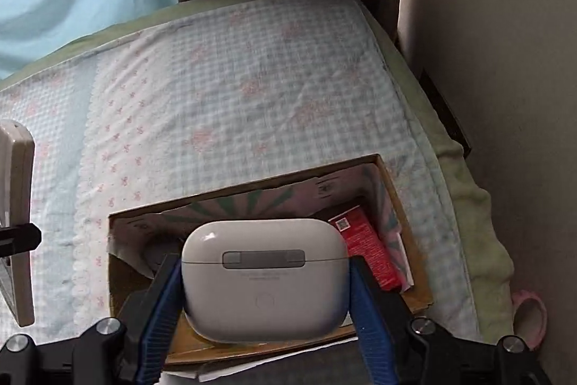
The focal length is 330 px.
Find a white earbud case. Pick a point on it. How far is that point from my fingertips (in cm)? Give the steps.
Where the fingertips would meet: at (265, 269), depth ≈ 12.9 cm
White earbud case: at (257, 280), depth ≈ 10.1 cm
Ahead = object depth − fingertip depth = 10.1 − 12.9 = -2.8 cm
Right of the fingertips ≈ -0.3 cm
Down from the fingertips ≈ -0.4 cm
Total distance = √(ahead² + right² + down²) = √((-2.8)² + (-0.3)² + (-0.4)²) = 2.8 cm
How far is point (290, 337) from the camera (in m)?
0.100
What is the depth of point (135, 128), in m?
0.528
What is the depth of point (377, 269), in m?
0.331
